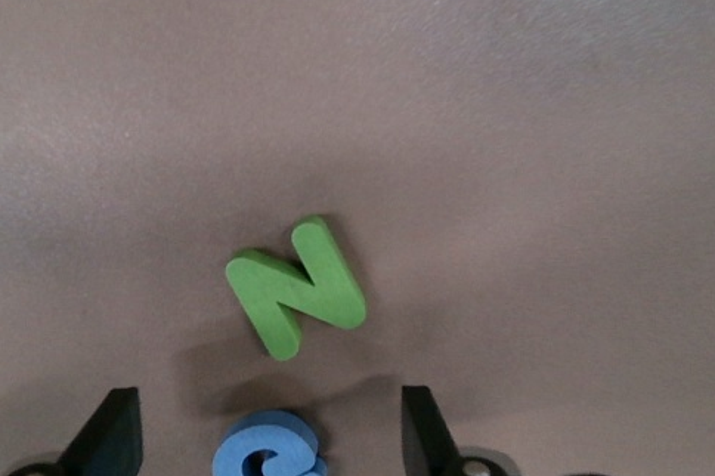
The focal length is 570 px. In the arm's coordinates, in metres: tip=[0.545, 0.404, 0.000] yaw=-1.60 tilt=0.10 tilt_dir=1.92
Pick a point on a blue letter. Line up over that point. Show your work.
Blue letter: pixel (263, 466)
Spot straight below the gripper: (271, 401)
Gap right in the picture ≈ -0.003 m
Gap up in the picture ≈ -0.017 m
Picture right, in the arm's axes = (cos(yaw), sin(yaw)) = (cos(-1.60), sin(-1.60)) = (-0.029, -1.000)
Picture up, in the arm's axes = (-sin(yaw), cos(yaw)) = (1.000, -0.029)
Move = gap right · picture right + gap up · picture up = -0.003 · (-0.029, -1.000) + (-0.017) · (1.000, -0.029) = (-0.017, 0.003) m
Goal = tip + move = (0.545, 0.404) + (-0.017, 0.003) = (0.528, 0.407) m
Distance to move = √((-0.017)² + 0.003²) = 0.017 m
Lined up to begin with (within 0.02 m)? 0.017 < 0.02, so yes
